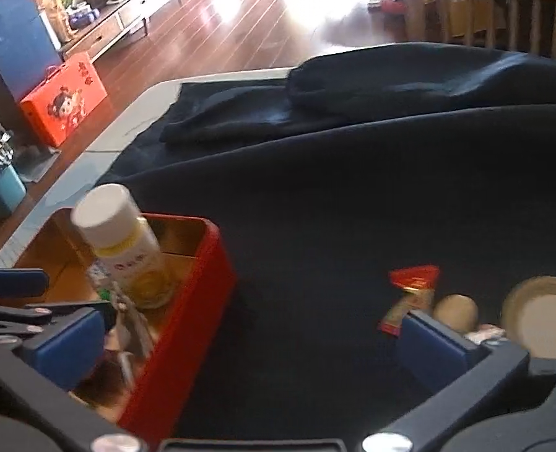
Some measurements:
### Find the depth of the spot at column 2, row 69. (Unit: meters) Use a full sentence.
The spot at column 2, row 69 lies at roughly 1.831 meters from the camera.

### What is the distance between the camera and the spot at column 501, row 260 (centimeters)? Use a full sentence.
From the lens, the spot at column 501, row 260 is about 33.6 centimeters away.

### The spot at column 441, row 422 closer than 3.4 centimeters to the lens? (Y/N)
N.

